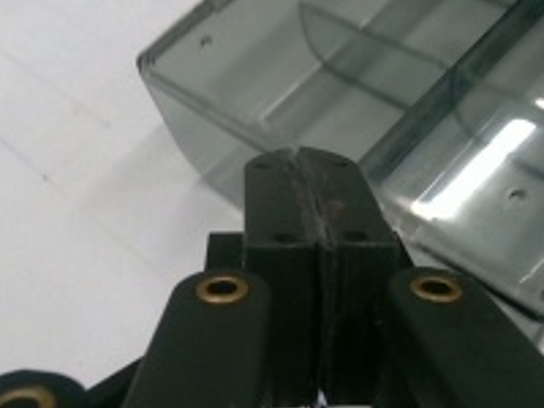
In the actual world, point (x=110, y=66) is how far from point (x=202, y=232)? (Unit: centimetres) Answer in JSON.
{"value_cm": 9.7}
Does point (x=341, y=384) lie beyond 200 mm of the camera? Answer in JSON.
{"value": false}
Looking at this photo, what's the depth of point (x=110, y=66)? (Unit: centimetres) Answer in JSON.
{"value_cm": 24.3}
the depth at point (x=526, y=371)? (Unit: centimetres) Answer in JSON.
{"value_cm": 6.2}
